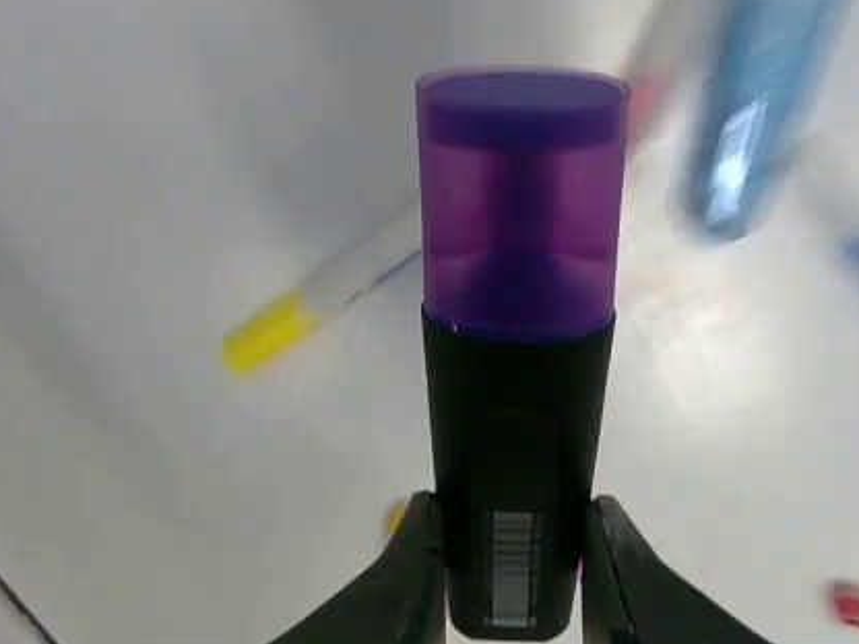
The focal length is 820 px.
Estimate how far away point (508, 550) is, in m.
0.13
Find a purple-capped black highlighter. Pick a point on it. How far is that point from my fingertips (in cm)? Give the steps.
Where the fingertips would meet: at (520, 514), depth ~ 14.9 cm
Purple-capped black highlighter: at (523, 147), depth ~ 9.5 cm
Ahead = object depth - fingertip depth = 9.5 - 14.9 = -5.4 cm
Right of the fingertips ~ 0.1 cm
Down from the fingertips ~ -5.1 cm
Distance = sqrt(ahead**2 + right**2 + down**2) = sqrt((-5.4)**2 + 0.1**2 + (-5.1)**2) = 7.4 cm
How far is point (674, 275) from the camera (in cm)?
23.6
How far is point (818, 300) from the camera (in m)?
0.24
